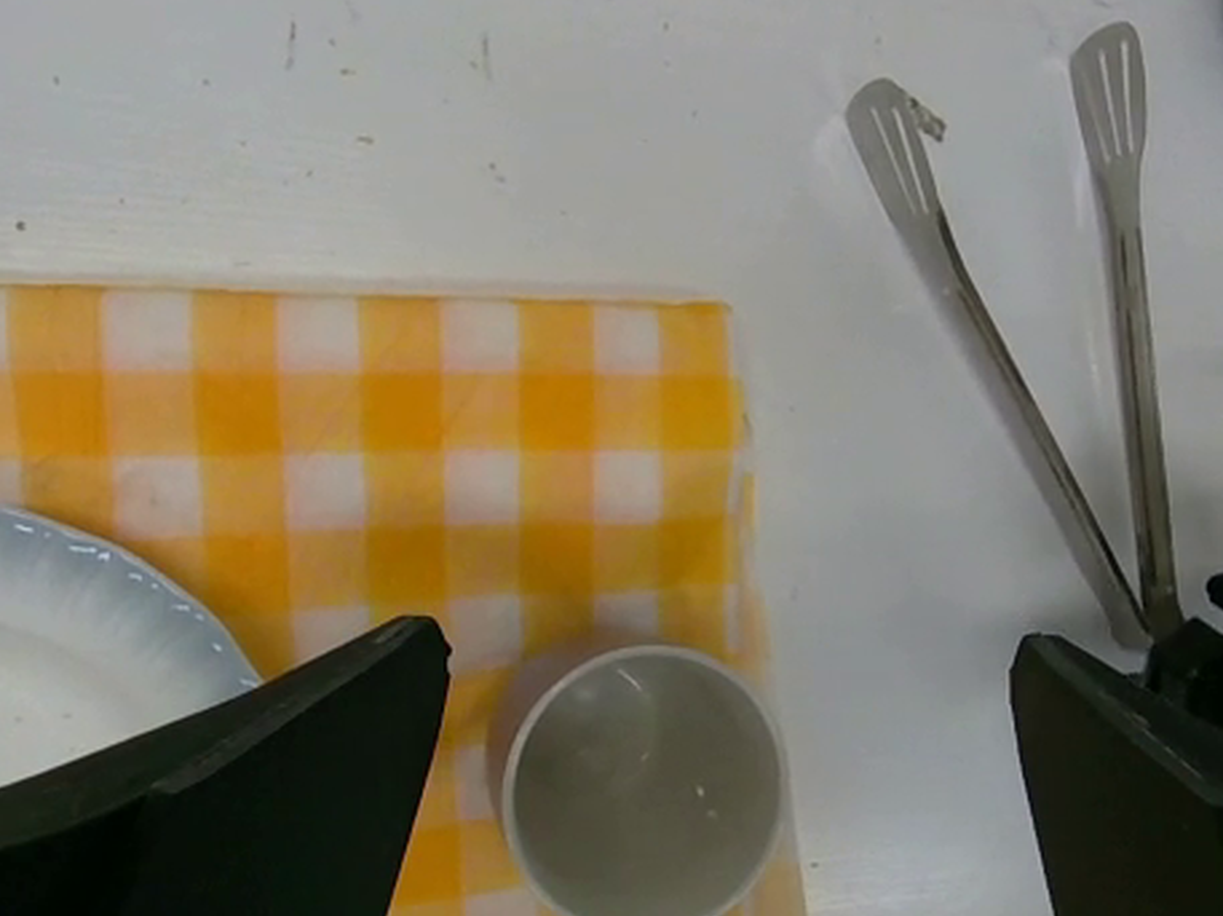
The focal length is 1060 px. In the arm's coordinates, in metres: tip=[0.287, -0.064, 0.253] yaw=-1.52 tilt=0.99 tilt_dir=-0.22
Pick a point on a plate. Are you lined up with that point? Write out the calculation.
Plate: pixel (54, 646)
Going straight down, the gripper lands at: (501, 607)
Offset right in the image ~ -0.129 m
Offset up in the image ~ -0.009 m
Image right, in the arm's axes = (cos(yaw), sin(yaw)) = (cos(-1.52), sin(-1.52)) = (0.051, -0.999)
Image up, in the arm's axes = (-sin(yaw), cos(yaw)) = (0.999, 0.051)
Move = offset right * image right + offset up * image up = -0.129 * (0.051, -0.999) + (-0.009) * (0.999, 0.051) = (-0.016, 0.128) m
Goal = tip + move = (0.287, -0.064) + (-0.016, 0.128) = (0.271, 0.064) m
Length of the move = sqrt((-0.016)**2 + 0.128**2) = 0.129 m
Lined up (within 0.02 m)? 0.129 >= 0.02, so no
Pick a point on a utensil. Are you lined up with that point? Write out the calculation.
Utensil: pixel (1106, 70)
Going straight down, the gripper lands at: (501, 607)
Offset right in the image ~ 0.262 m
Offset up in the image ~ 0.240 m
Image right, in the arm's axes = (cos(yaw), sin(yaw)) = (cos(-1.52), sin(-1.52)) = (0.051, -0.999)
Image up, in the arm's axes = (-sin(yaw), cos(yaw)) = (0.999, 0.051)
Move = offset right * image right + offset up * image up = 0.262 * (0.051, -0.999) + 0.240 * (0.999, 0.051) = (0.253, -0.249) m
Goal = tip + move = (0.287, -0.064) + (0.253, -0.249) = (0.540, -0.313) m
Length of the move = sqrt(0.253**2 + (-0.249)**2) = 0.355 m
Lined up (within 0.02 m)? 0.355 >= 0.02, so no
